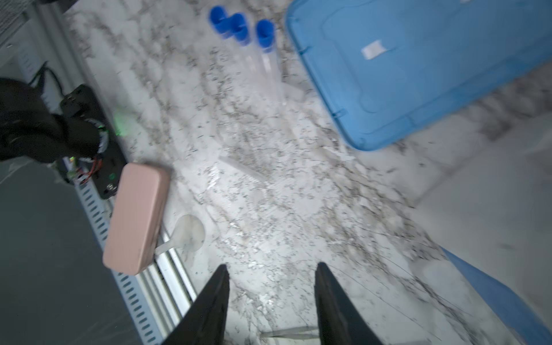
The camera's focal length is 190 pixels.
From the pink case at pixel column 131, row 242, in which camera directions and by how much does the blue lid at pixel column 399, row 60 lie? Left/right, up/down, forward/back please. 404 millimeters to the right, 254 millimeters up, 31 millimeters back
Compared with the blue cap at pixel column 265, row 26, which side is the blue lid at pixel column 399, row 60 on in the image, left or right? right
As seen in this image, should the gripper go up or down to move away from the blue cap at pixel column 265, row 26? down
